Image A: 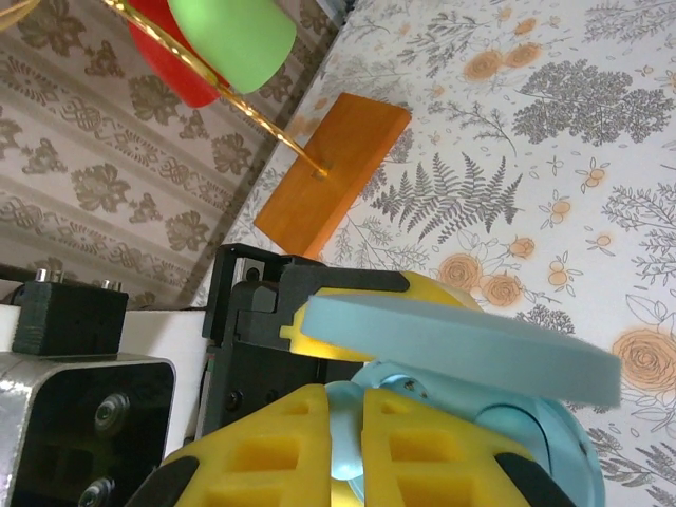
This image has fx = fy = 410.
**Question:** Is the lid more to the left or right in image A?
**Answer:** Right.

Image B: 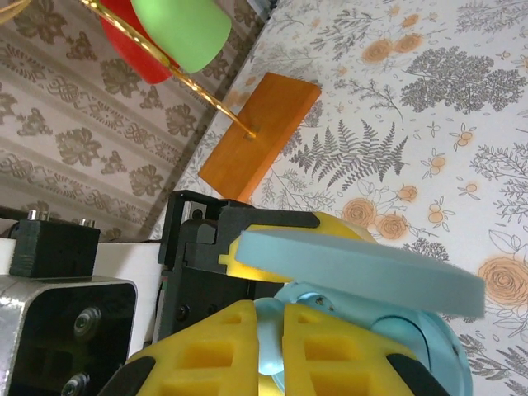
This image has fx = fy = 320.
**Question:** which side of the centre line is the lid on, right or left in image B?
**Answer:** Right.

